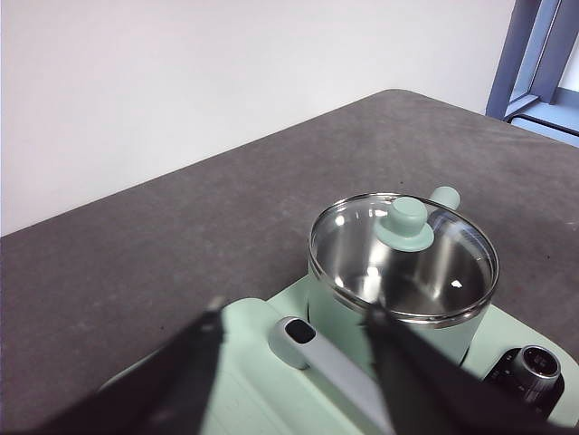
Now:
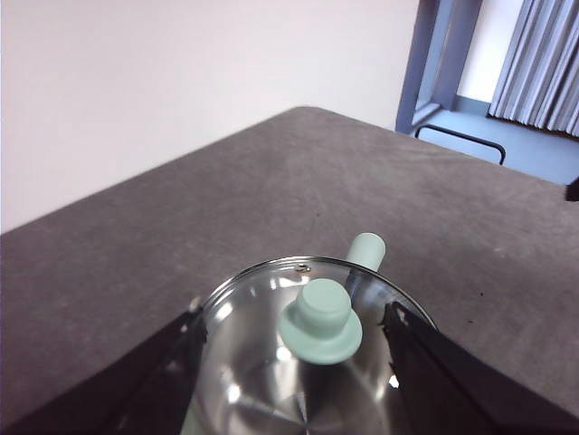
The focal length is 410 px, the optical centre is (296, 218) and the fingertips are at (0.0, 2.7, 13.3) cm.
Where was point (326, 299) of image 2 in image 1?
[410, 208]
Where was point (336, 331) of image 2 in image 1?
[415, 232]
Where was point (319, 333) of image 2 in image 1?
[403, 232]
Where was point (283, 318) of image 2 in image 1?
[378, 225]
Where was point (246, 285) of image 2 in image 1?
[353, 207]
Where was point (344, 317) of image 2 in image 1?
[422, 222]
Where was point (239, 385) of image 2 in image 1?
[342, 281]
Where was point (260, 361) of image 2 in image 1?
[356, 271]
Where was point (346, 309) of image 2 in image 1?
[423, 217]
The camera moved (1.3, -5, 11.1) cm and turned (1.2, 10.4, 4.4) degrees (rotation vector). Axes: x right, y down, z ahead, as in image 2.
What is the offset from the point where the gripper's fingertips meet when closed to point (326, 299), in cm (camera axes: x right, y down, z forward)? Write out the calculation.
Same point in image 1: (410, 208)
Lens distortion: small
With the camera's turn undone = (410, 208) rotated by (-1.2, -10.4, -4.4) degrees = (332, 211)
Shift in y = 211 - 299 = -88 px
Pixels from centre = 211 - 218 = -7 px
Depth = (focal length * move down - pixels from centre * move ahead) / shift = (410 * (-5) - (-7) * 11.1) / (-88) = (-2050 - (-77.7)) / (-88) = -1972.3 / (-88) = 22.4 cm
Right of the camera = (x - centre x) * depth / focal length = (326 - 296) * 22.4 / 410 = 1.6 cm
Down from the camera = (y - centre y) * depth / focal length = (299 - 218) * 22.4 / 410 = 4.4 cm
Offset = (right, down, depth) - fingertips = (1.6, 4.4, 22.4) - (0.0, 2.7, 13.3) = (1.6, 1.7, 9.1) cm
If I closed now, would that point be between the fingertips? no
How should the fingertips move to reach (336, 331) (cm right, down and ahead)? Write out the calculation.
Same point in image 1: (415, 232)
Lens distortion: small
With the camera's turn undone = (415, 232) rotated by (-1.2, -10.4, -4.4) degrees = (339, 234)
Shift in y = 234 - 331 = -97 px
Pixels from centre = 234 - 218 = 16 px
Depth = (focal length * move down - pixels from centre * move ahead) / shift = (410 * (-5) - 16 * 11.1) / (-97) = (-2050 - 177.6) / (-97) = -2227.6 / (-97) = 23.0 cm
Right of the camera = (x - centre x) * depth / focal length = (336 - 296) * 23.0 / 410 = 2.2 cm
Down from the camera = (y - centre y) * depth / focal length = (331 - 218) * 23.0 / 410 = 6.3 cm
Offset = (right, down, depth) - fingertips = (2.2, 6.3, 23.0) - (0.0, 2.7, 13.3) = (2.2, 3.6, 9.7) cm
If I closed now, would that point be between the fingertips? no
